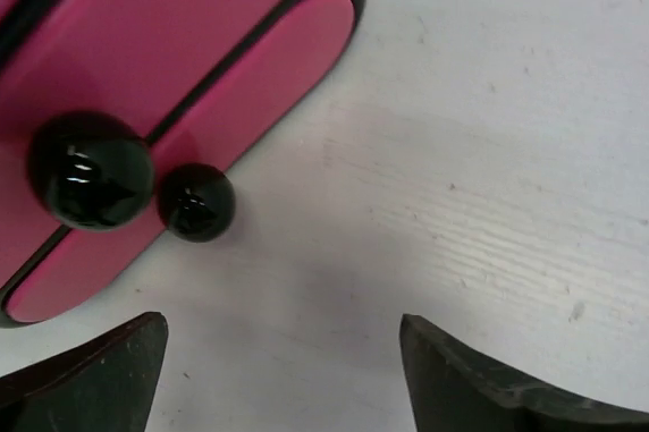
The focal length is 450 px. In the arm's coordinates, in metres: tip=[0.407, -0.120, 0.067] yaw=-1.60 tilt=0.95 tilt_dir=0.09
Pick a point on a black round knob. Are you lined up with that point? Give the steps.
Black round knob: at (90, 162)
Spot straight below the gripper: (305, 318)
Error right in the picture ≈ -0.040 m
Error up in the picture ≈ 0.044 m
Picture right, in the arm's axes = (cos(yaw), sin(yaw)) = (cos(-1.60), sin(-1.60)) = (-0.029, -1.000)
Picture up, in the arm's axes = (-sin(yaw), cos(yaw)) = (1.000, -0.029)
Move = error right × picture right + error up × picture up = -0.040 × (-0.029, -1.000) + 0.044 × (1.000, -0.029) = (0.045, 0.039) m
New position = tip + move = (0.407, -0.120) + (0.045, 0.039) = (0.452, -0.081) m
Length of the move = √(0.045² + 0.039²) = 0.060 m
Lined up (within 0.02 m)? 0.060 ≥ 0.02, so no
